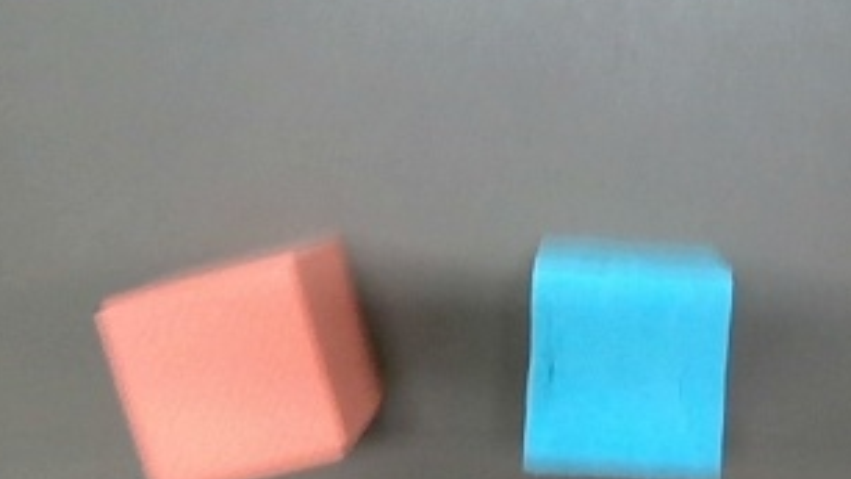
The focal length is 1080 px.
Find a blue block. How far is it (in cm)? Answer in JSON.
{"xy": [627, 358], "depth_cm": 30.7}
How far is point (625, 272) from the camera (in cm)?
30.8
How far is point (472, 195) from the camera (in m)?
0.365
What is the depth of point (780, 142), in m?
0.360
